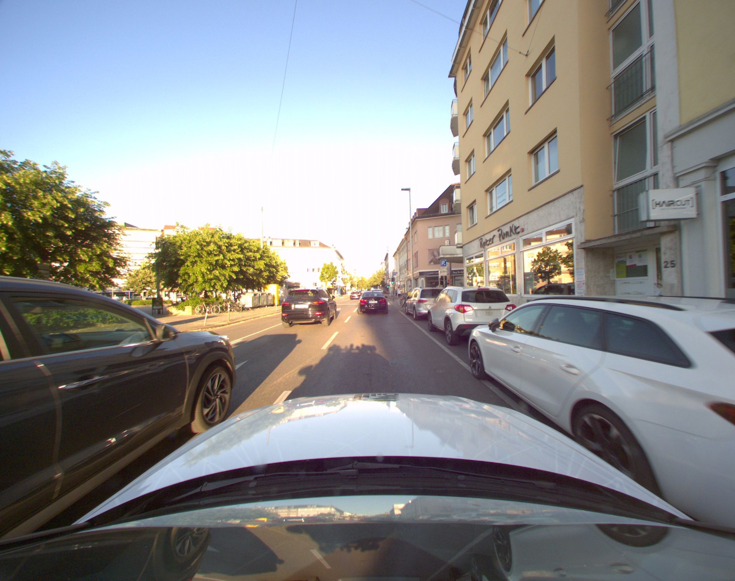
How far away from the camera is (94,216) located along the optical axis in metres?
13.7

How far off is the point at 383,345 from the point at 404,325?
425 cm

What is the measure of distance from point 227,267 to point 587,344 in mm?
24682

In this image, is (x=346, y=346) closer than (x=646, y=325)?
No

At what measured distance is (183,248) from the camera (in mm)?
19190

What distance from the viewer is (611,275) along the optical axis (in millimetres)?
8324

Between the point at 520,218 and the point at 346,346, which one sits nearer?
the point at 346,346

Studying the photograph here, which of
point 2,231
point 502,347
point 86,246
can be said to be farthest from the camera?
point 86,246

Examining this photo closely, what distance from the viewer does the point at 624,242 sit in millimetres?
7545

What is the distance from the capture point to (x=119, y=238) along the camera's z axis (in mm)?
14806

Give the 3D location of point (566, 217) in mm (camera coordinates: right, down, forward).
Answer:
(6412, -2320, 9109)

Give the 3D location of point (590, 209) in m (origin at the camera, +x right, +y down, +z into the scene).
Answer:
(6.60, -2.37, 8.34)

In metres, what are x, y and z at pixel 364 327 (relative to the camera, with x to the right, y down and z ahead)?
(-0.32, 1.55, 11.08)

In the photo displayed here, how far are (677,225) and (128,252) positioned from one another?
71.7ft

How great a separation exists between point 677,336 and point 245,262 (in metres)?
27.3

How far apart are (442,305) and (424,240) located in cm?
3104

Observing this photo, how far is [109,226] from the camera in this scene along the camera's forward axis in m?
14.5

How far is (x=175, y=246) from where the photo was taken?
19.9 m

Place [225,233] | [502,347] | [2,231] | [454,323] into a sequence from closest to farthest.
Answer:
1. [502,347]
2. [454,323]
3. [2,231]
4. [225,233]

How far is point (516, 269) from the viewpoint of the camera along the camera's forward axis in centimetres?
1233

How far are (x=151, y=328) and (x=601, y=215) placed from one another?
1099 cm

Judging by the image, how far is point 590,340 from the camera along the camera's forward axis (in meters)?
2.30

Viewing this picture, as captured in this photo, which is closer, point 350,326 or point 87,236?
point 350,326
